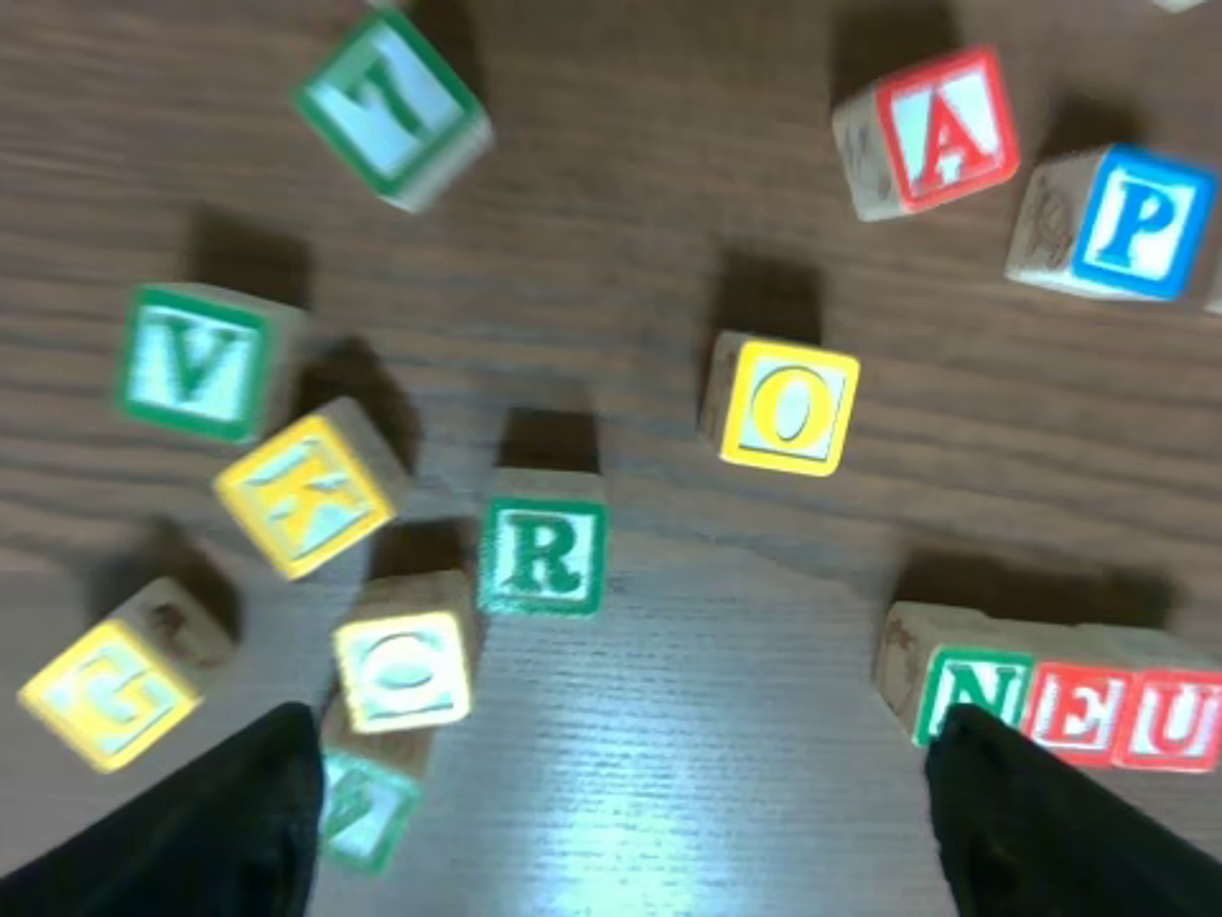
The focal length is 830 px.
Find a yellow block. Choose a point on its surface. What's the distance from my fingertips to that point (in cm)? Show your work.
Where the fingertips would meet: pixel (611, 752), depth ≈ 9.5 cm
Yellow block: pixel (108, 696), depth ≈ 19.9 cm
Ahead = object depth - fingertip depth = 19.9 - 9.5 = 10.4 cm
Right of the fingertips ≈ -12.3 cm
Down from the fingertips ≈ 2.4 cm
Straight-line distance = sqrt(ahead^2 + right^2 + down^2) = sqrt(10.4^2 + (-12.3)^2 + 2.4^2) = 16.3 cm
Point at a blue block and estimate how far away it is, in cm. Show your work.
Position in the image: (1154, 192)
Edge pixels: (1123, 289), (1164, 158)
Size in pixels = sqrt((1164 - 1123)^2 + (289 - 158)^2) = 137 px
True size ≈ 3.1 cm
Depth = focal length * true size / size in pixels = 830 * 3.1 / 137 = 18.8 cm
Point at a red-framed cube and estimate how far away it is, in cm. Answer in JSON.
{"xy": [1182, 704], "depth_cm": 22.6}
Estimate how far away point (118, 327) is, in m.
0.21
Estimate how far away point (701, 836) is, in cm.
25.7
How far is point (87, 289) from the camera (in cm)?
20.7
